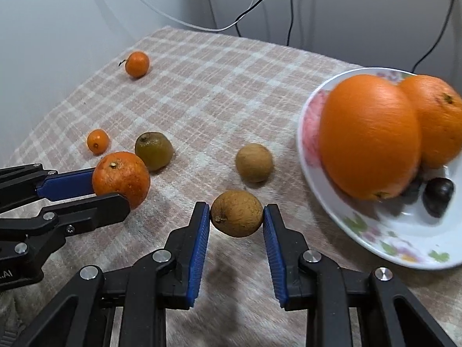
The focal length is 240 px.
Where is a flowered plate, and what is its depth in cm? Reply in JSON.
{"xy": [398, 231], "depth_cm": 11.5}
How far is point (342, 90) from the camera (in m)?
0.125
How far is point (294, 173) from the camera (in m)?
0.177
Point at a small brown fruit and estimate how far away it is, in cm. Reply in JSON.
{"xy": [237, 210], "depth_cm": 11.3}
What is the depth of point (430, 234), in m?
0.108
